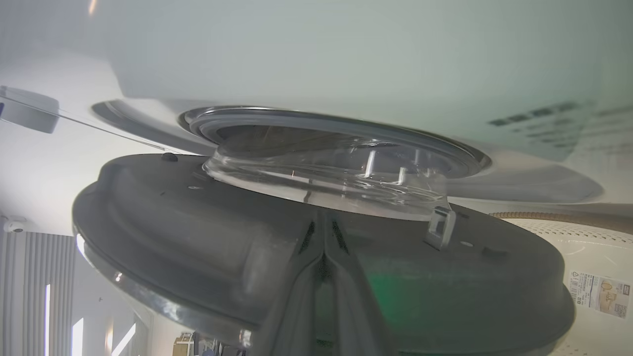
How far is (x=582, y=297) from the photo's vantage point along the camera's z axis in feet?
1.209

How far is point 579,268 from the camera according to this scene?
0.380m
